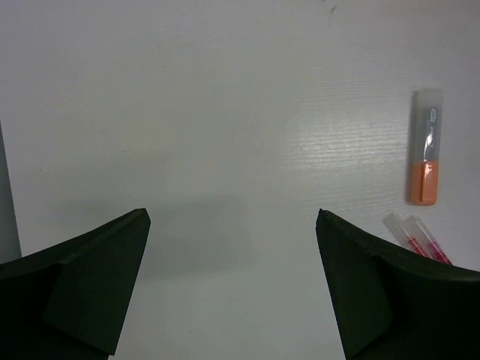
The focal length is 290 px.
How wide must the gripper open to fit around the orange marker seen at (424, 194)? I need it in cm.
2.4 centimeters
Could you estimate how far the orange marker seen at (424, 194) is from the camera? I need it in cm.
29.1 centimeters
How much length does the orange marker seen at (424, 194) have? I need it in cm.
11.8 centimeters
